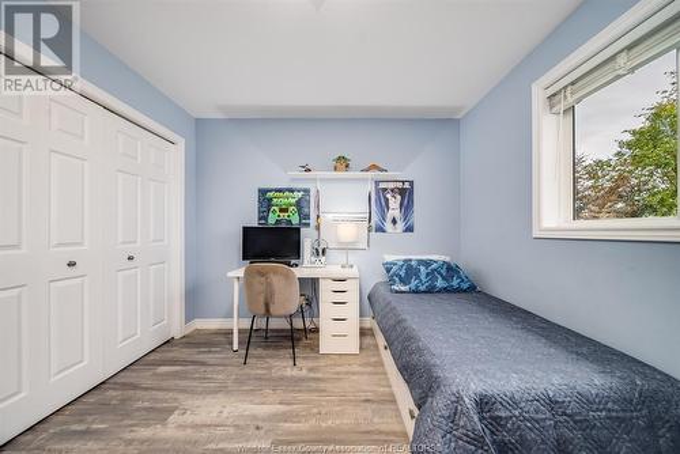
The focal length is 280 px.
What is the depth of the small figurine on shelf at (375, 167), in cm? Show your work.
Endpoints: (361, 169), (387, 170)
Actual size ≈ 28.7 cm
Size in the image = √((387 - 361)² + (170 - 169)²) = 26 px
Depth = focal length × actual size / size in the image = 280 × 28.7 / 26 = 309.1 cm
